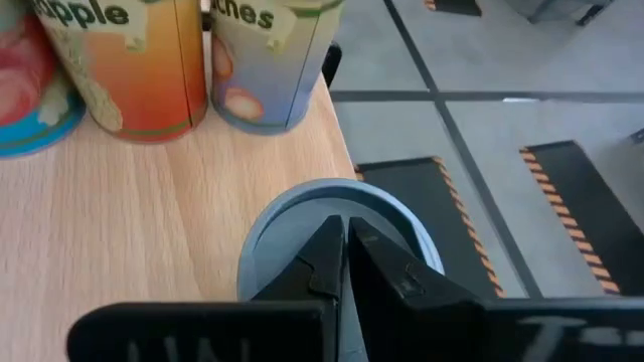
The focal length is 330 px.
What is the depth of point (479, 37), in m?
2.174
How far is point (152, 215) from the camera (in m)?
0.170
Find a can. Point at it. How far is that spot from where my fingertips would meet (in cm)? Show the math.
Where the fingertips would meet: at (351, 232), depth ~ 10.9 cm
Can: at (272, 33), depth ~ 14.4 cm
Forward = object depth - fingertip depth = 14.4 - 10.9 = 3.5 cm
Right of the fingertips ~ -3.2 cm
Down from the fingertips ~ -8.2 cm
Total distance = sqrt(forward**2 + right**2 + down**2) = sqrt(3.5**2 + (-3.2)**2 + (-8.2)**2) = 9.5 cm
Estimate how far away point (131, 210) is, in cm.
16.9
